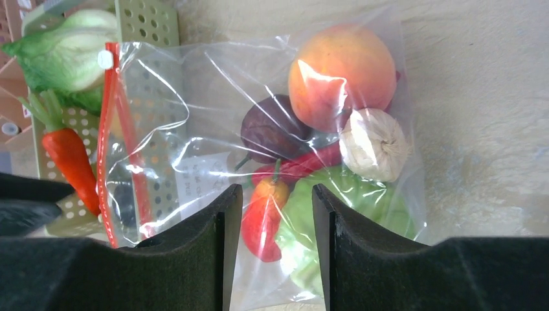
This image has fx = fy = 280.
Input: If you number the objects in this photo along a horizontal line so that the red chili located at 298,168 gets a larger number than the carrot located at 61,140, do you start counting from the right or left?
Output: left
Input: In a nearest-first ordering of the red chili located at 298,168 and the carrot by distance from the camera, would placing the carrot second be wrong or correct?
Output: correct
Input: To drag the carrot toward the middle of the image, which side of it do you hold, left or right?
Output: right
